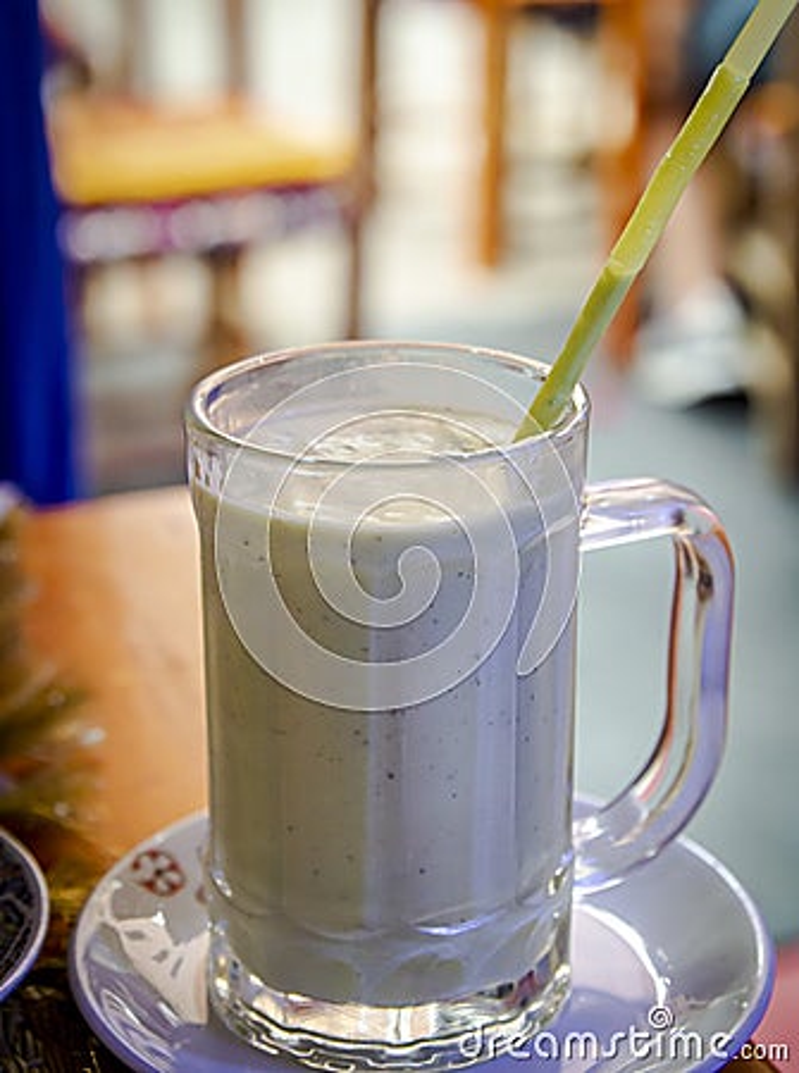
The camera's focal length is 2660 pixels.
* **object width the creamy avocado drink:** 6.8 cm
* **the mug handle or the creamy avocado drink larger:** the creamy avocado drink
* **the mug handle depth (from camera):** 54.3 cm
